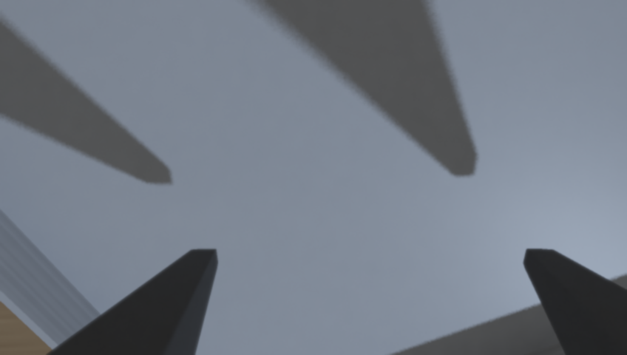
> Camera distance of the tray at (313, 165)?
Roughly 11.4 centimetres from the viewpoint.
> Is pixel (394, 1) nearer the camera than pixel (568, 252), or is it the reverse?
That's pixel (394, 1).
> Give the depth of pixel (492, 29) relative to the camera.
It's roughly 9.9 centimetres from the lens.
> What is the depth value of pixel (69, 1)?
The depth is 9.7 centimetres.
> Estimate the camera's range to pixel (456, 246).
Looks like 12.5 centimetres.
